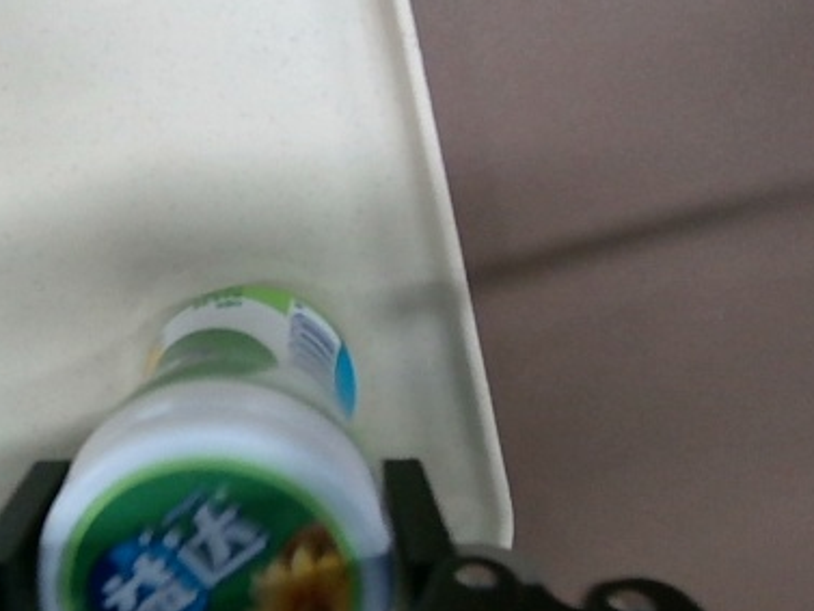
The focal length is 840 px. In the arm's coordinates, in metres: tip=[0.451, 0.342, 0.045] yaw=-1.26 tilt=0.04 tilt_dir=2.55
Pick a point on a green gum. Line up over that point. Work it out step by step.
Green gum: at (216, 562)
Where the gripper would land: (233, 489)
Gap right in the picture ≈ 0.001 m
Gap up in the picture ≈ 0.006 m, ignoring height (the point only appears below the landing spot because of the viewpoint)
Picture right, in the arm's axes = (cos(yaw), sin(yaw)) = (cos(-1.26), sin(-1.26)) = (0.306, -0.952)
Picture up, in the arm's axes = (-sin(yaw), cos(yaw)) = (0.952, 0.306)
Move = gap right × picture right + gap up × picture up = 0.001 × (0.306, -0.952) + 0.006 × (0.952, 0.306) = (0.006, 0.001) m
Goal = tip + move = (0.451, 0.342) + (0.006, 0.001) = (0.457, 0.343) m
Length of the move = √(0.006² + 0.001²) = 0.006 m
Already lined up (within 0.02 m)? 0.006 < 0.02, so yes
